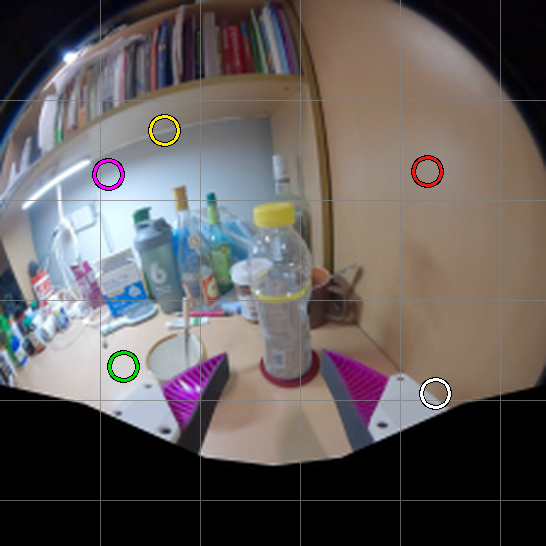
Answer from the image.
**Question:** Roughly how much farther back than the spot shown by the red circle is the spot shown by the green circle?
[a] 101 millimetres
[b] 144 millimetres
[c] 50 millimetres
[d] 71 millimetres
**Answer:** b

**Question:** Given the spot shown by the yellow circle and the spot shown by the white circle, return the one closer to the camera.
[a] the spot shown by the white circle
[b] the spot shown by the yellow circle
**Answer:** a

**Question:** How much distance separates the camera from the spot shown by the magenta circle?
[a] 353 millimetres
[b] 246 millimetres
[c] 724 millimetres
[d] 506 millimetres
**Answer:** d

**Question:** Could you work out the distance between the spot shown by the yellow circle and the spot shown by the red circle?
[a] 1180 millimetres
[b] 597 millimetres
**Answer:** b

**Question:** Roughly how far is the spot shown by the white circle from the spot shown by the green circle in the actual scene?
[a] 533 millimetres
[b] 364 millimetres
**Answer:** a

